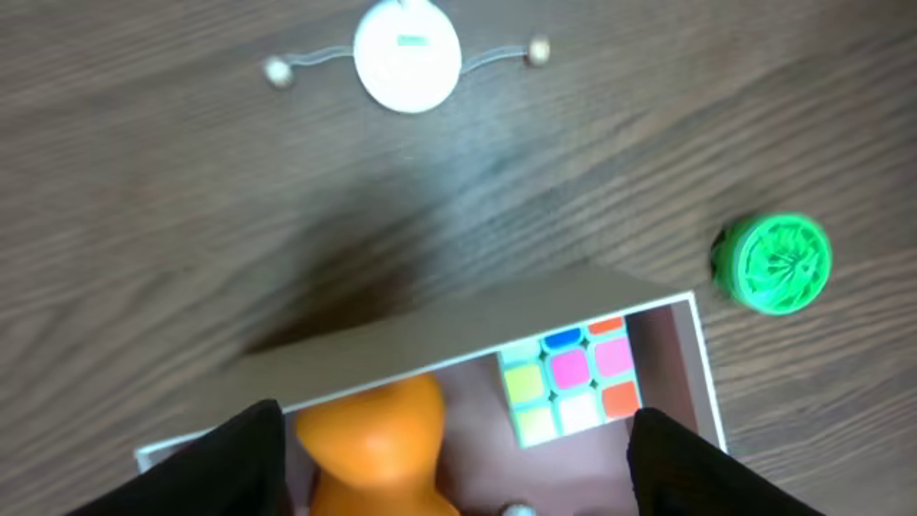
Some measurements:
<question>Is the orange toy at [370, 435] located on the left relative to the gripper in this image?</question>
<answer>yes</answer>
<question>Going by the picture from the wrist, should the gripper shift up or shift down to point at the orange toy at [370, 435]?</question>
<answer>I'd say down.</answer>
<question>Report the distance the orange toy at [370, 435] lies ahead of the fingertips along the gripper's heading. Use m.</question>
<answer>Roughly 0.065 metres ahead of the tips.</answer>
